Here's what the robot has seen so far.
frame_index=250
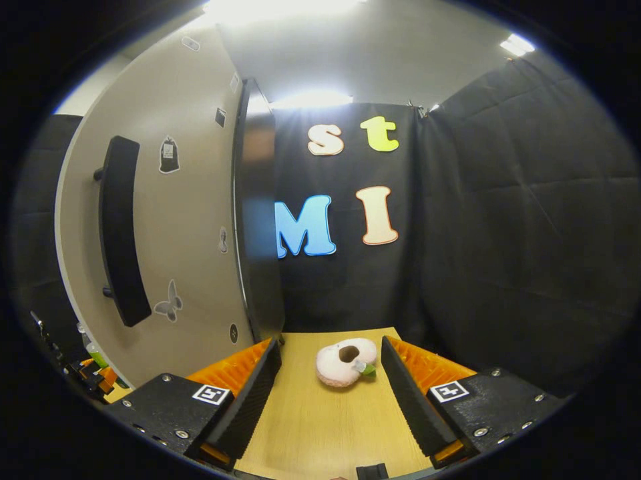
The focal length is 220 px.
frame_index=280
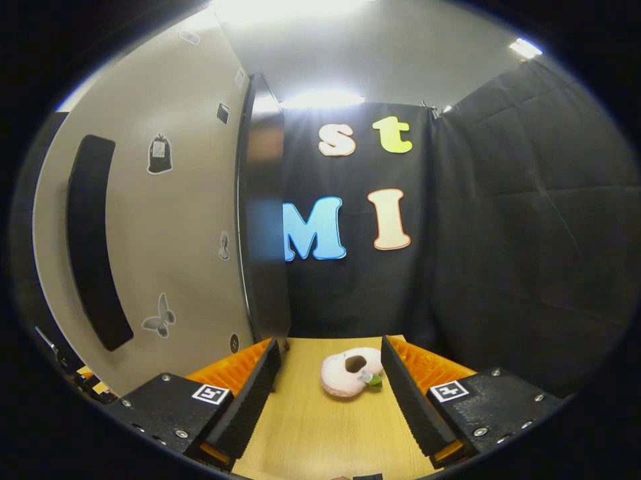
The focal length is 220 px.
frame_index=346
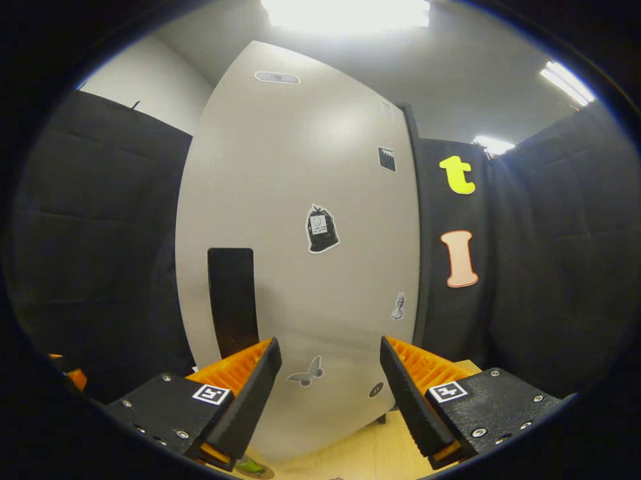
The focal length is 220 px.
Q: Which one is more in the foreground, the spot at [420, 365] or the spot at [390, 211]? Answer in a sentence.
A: Of the spot at [420, 365] and the spot at [390, 211], the lower depth value goes to the spot at [420, 365].
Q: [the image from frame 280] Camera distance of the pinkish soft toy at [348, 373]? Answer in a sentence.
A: The range from the camera to the pinkish soft toy at [348, 373] is 410mm.
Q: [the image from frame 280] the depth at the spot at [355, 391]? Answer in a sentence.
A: The distance from the camera to the spot at [355, 391] is 383mm.
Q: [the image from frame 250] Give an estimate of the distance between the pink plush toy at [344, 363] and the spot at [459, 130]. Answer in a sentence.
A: The real-world distance between the pink plush toy at [344, 363] and the spot at [459, 130] is approximately 1093mm.
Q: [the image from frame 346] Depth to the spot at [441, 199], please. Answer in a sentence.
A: The photo places the spot at [441, 199] at a depth of 941mm.
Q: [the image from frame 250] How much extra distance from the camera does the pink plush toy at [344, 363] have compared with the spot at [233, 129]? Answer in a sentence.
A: Compared with the spot at [233, 129], the pink plush toy at [344, 363] is farther from the lens by 81mm.
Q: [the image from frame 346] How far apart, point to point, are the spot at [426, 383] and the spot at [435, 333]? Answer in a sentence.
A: Going straight from the spot at [426, 383] to the spot at [435, 333] covers 944mm.
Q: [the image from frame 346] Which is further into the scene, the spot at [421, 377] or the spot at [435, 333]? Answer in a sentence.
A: Given the spot at [421, 377] and the spot at [435, 333], the farther one from the lens is the spot at [435, 333].
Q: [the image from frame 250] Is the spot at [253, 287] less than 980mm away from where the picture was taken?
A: yes
